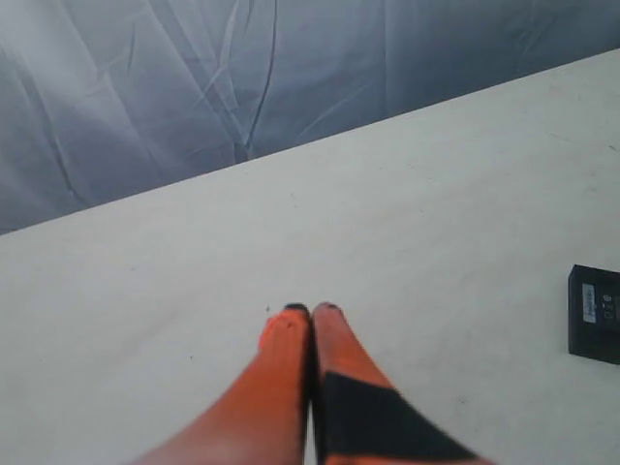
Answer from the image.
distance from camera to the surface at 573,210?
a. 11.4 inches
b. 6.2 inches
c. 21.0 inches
c.
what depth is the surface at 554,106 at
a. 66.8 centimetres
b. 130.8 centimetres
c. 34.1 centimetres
a.
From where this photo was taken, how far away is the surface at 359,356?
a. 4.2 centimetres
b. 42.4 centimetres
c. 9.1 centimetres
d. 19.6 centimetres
c.
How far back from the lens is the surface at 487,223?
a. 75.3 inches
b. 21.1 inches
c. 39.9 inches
b.
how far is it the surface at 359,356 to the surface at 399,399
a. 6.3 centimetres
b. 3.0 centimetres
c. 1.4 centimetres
c.
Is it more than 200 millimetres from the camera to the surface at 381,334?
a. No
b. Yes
b.
